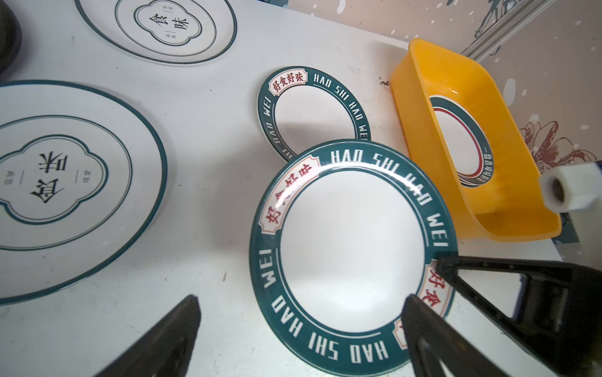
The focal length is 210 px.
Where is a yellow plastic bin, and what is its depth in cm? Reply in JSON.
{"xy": [494, 200], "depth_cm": 42.9}
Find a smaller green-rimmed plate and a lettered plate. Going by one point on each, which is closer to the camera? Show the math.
Smaller green-rimmed plate: at (318, 113), depth ≈ 33.0 cm
Lettered plate: at (354, 228), depth ≈ 19.5 cm
Depths: 19.5 < 33.0
Closer: lettered plate
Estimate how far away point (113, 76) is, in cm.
24.0
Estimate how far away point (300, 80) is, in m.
0.33
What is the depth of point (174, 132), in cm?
24.3
